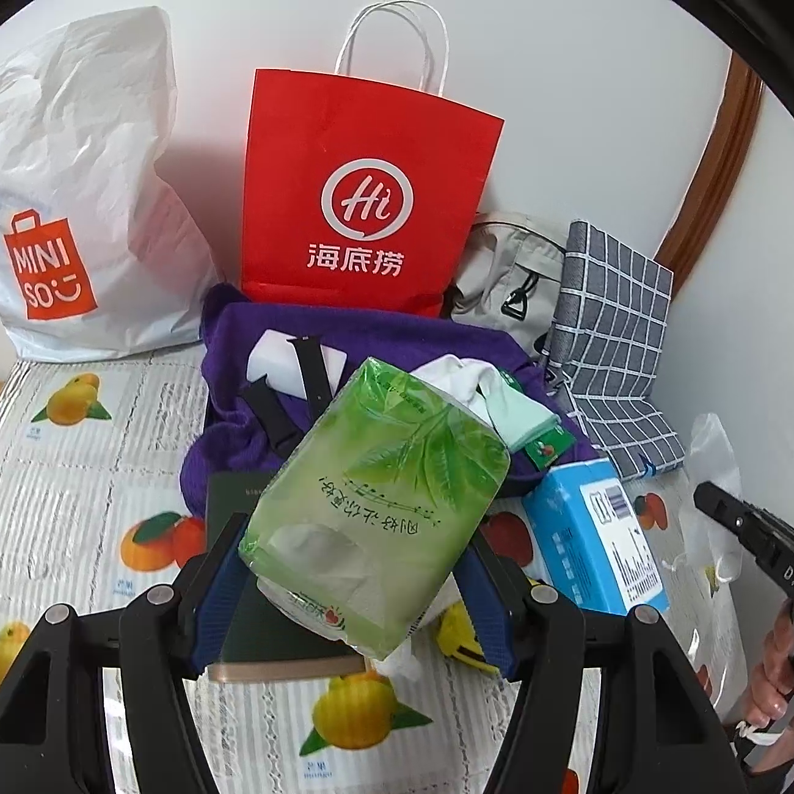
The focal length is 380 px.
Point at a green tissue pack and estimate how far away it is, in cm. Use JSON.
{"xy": [362, 524], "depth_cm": 9.7}
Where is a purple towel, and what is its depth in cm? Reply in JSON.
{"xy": [233, 442], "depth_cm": 26.7}
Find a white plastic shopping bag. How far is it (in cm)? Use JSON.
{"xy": [94, 254], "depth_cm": 21.1}
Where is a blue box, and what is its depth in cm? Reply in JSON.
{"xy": [600, 560], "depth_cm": 22.3}
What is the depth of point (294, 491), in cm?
10.2
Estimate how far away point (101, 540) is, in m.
0.220
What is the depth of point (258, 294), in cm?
37.0
